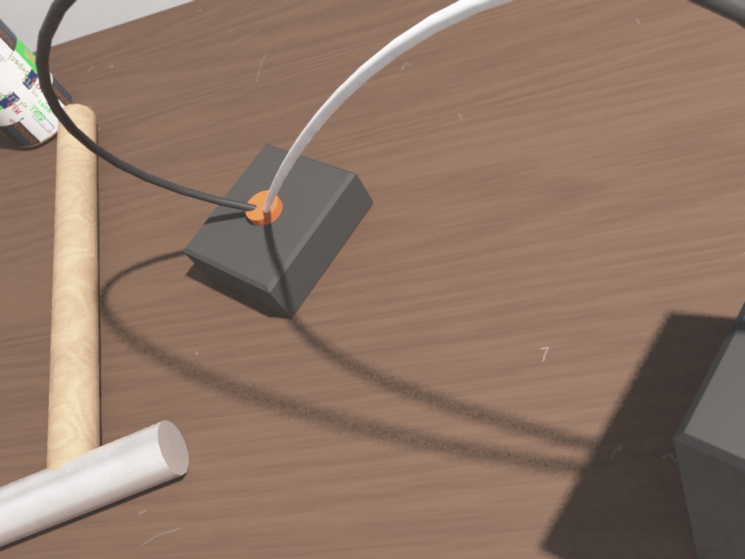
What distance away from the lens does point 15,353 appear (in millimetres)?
483

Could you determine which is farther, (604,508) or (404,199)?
(404,199)

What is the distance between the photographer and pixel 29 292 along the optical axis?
0.507m

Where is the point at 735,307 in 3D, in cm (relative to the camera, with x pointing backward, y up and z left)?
(-34.0, -1.2, -14.8)

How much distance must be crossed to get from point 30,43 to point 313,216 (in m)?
0.706

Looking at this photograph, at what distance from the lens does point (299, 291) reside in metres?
0.418

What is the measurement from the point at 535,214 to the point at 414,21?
17.6 centimetres

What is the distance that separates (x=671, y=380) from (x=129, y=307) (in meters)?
0.291

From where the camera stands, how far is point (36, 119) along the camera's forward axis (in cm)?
56.8

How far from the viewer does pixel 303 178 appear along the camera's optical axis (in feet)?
1.416

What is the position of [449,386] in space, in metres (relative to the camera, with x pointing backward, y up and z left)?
(-0.369, -0.047, -0.034)

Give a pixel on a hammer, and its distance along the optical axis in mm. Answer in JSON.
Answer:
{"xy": [77, 374], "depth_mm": 424}

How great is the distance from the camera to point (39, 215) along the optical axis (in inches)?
21.46

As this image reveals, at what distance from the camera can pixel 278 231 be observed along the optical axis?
0.418 m

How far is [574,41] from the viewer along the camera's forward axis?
0.452 metres

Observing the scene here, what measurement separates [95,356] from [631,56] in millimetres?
322

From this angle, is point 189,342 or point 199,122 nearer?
point 189,342

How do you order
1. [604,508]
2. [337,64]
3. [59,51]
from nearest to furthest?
[604,508], [337,64], [59,51]
